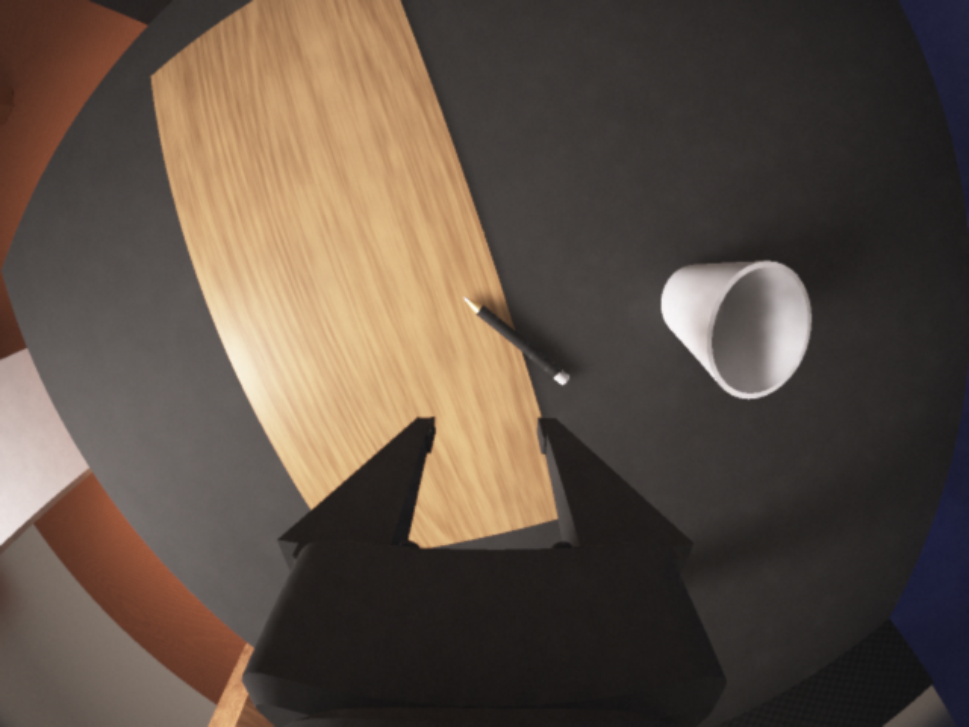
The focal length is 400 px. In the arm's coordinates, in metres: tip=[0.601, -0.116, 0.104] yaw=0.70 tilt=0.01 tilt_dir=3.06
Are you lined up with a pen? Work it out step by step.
Pen: pixel (518, 341)
Where the gripper would land: (487, 354)
Gap right in the picture ≈ 0.020 m
Gap up in the picture ≈ 0.012 m
Picture right, in the arm's axes = (cos(yaw), sin(yaw)) = (cos(0.70), sin(0.70)) = (0.765, 0.644)
Picture up, in the arm's axes = (-sin(yaw), cos(yaw)) = (-0.644, 0.765)
Move = gap right · picture right + gap up · picture up = 0.020 · (0.765, 0.644) + 0.012 · (-0.644, 0.765) = (0.008, 0.022) m
New position = tip + move = (0.601, -0.116) + (0.008, 0.022) = (0.609, -0.094) m
Distance to move = √(0.008² + 0.022²) = 0.023 m
Lined up (within 0.02 m)? 0.023 ≥ 0.02, so no
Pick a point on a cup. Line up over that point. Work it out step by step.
Cup: pixel (744, 321)
Where the gripper would land: (487, 354)
Gap right in the picture ≈ 0.174 m
Gap up in the picture ≈ 0.035 m
Picture right, in the arm's axes = (cos(yaw), sin(yaw)) = (cos(0.70), sin(0.70)) = (0.765, 0.644)
Picture up, in the arm's axes = (-sin(yaw), cos(yaw)) = (-0.644, 0.765)
Move = gap right · picture right + gap up · picture up = 0.174 · (0.765, 0.644) + 0.035 · (-0.644, 0.765) = (0.111, 0.139) m
New position = tip + move = (0.601, -0.116) + (0.111, 0.139) = (0.712, 0.023) m
Distance to move = √(0.111² + 0.139²) = 0.178 m
Lined up to begin with (within 0.02 m)? 0.178 ≥ 0.02, so no
